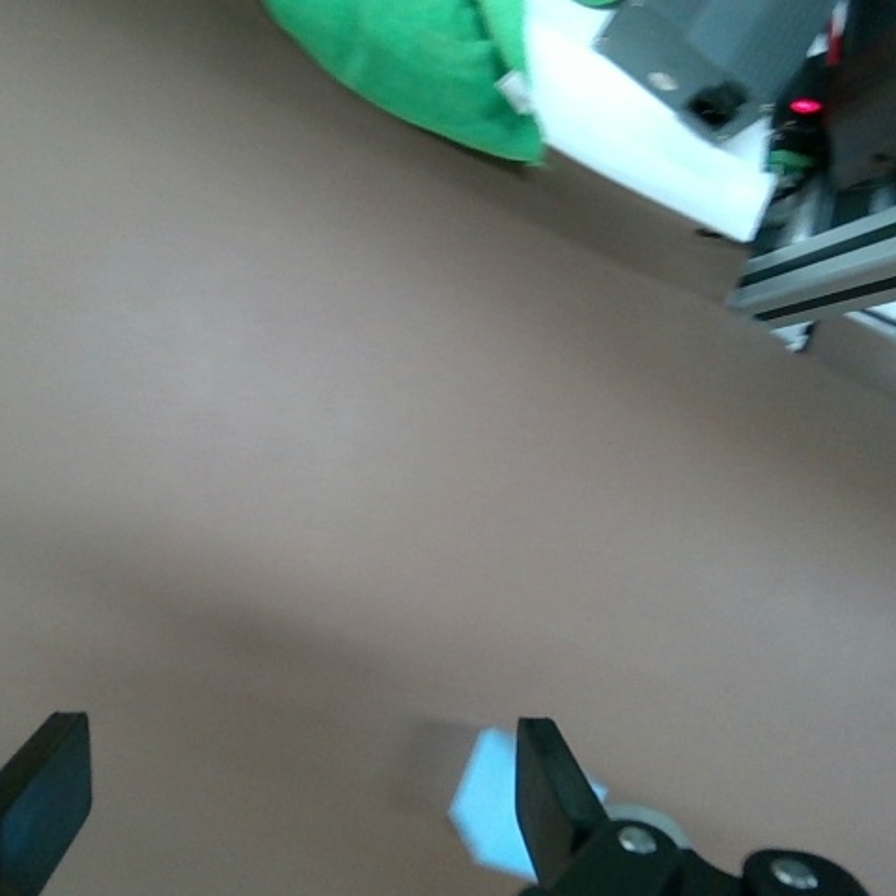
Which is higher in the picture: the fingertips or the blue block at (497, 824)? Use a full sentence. In the picture, the fingertips appear higher than the blue block at (497, 824).
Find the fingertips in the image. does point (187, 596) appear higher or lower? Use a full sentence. In the image, point (187, 596) appears higher than the fingertips.
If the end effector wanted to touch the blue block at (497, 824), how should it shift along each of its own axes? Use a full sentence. Using the gripper's own axes, the move from the fingertips to the blue block at (497, 824) is 10.9 centimetres to the right, 21.4 centimetres down and 30.5 centimetres forward.
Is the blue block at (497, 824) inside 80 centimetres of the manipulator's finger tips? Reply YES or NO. YES.
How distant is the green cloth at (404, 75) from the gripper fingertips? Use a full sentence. The gap from the gripper tips to the green cloth at (404, 75) is around 37.9 centimetres.
